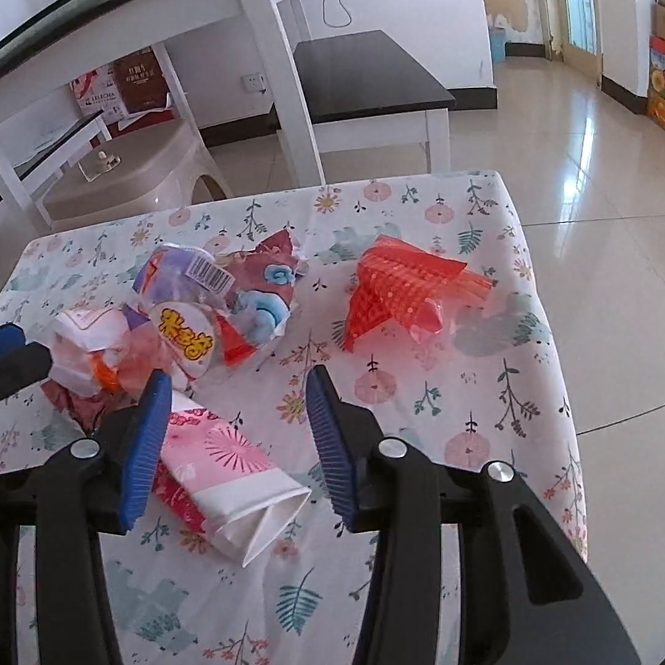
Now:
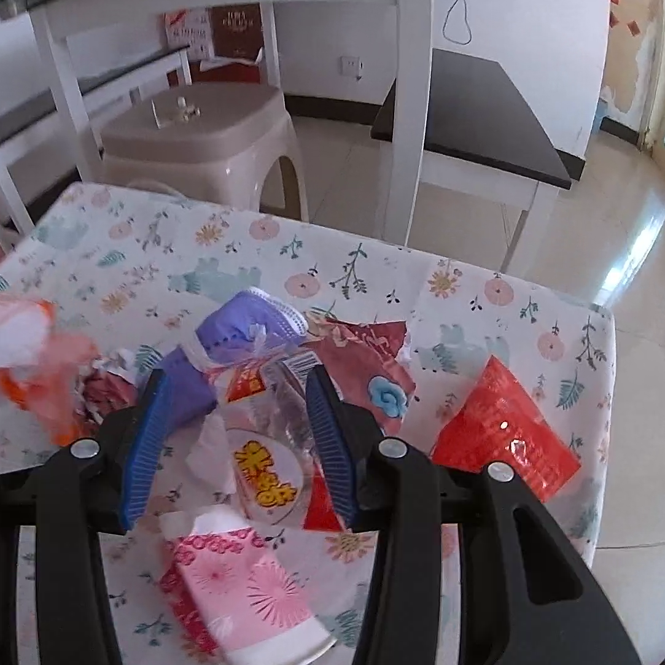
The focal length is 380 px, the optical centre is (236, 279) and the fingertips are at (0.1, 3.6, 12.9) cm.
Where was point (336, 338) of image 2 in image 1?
[238, 258]
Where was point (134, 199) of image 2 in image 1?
[79, 234]
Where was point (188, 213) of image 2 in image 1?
[121, 228]
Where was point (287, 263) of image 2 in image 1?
[202, 233]
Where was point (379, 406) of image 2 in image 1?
[271, 282]
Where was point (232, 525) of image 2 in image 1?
[186, 405]
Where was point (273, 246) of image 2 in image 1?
[189, 226]
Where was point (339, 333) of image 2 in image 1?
[240, 255]
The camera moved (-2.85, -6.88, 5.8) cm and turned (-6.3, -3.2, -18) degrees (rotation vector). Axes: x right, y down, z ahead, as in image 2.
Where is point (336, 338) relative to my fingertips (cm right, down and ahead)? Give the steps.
Same point in image 1: (238, 258)
Lens distortion: small
With the camera's turn undone = (238, 258) rotated by (6.3, 3.2, 18) degrees = (272, 221)
Shift in y = 221 − 338 = -117 px
Pixels from centre = 221 − 279 = -58 px
Depth = (focal length × move down − pixels from centre × move ahead) ÷ shift = (380 × (-6.88) − (-58) × 5.8) ÷ (-117) = (-2614.4 − (-336.4)) ÷ (-117) = -2278 ÷ (-117) = 19.5 cm
Right of the camera ≈ 5.3 cm
Down from the camera ≈ 3.1 cm
From the fingertips = (right, down, depth) − fingertips = (5.3, 3.1, 19.5) − (0.1, 3.6, 12.9) = (5.2, -0.5, 6.6) cm
If I closed now, would that point be between the fingertips? no
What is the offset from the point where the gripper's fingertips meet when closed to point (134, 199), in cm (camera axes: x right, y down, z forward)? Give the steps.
Same point in image 1: (79, 234)
Lens distortion: too large to triangulate
Depth ≈ 34.3 cm
Right of the camera ≈ -9.6 cm
Down from the camera ≈ -7.5 cm
From the fingertips = (right, down, depth) − fingertips = (-9.6, -7.5, 34.3) − (0.1, 3.6, 12.9) = (-9.7, -11.1, 21.4) cm
If I closed now, would that point be between the fingertips? no
